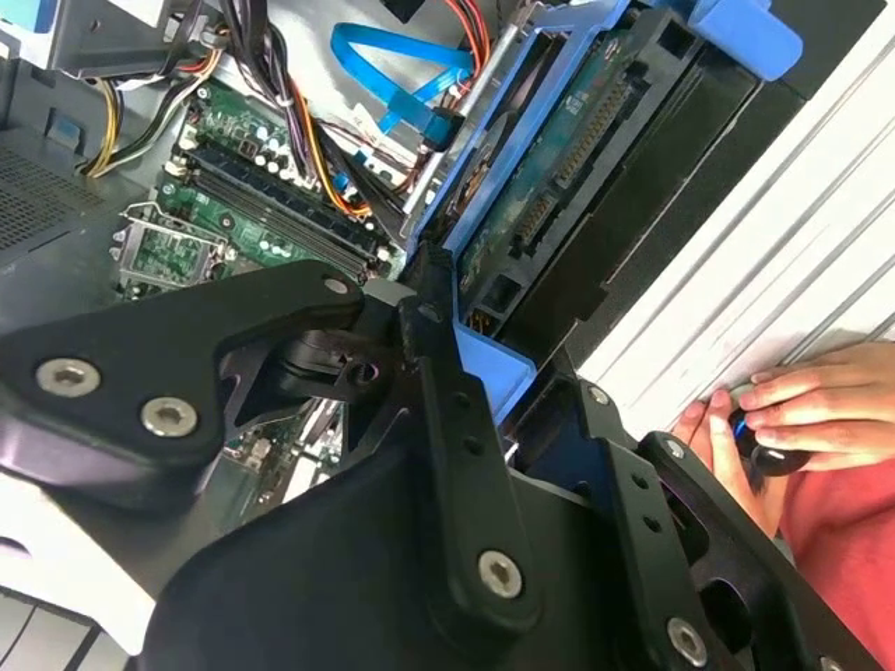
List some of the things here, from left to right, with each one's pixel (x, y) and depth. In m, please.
1. bundled power cable: [112, 98], 0.330 m
2. bundled power cable: [172, 102], 0.352 m
3. green motherboard: [231, 197], 0.379 m
4. bundled power cable: [476, 24], 0.259 m

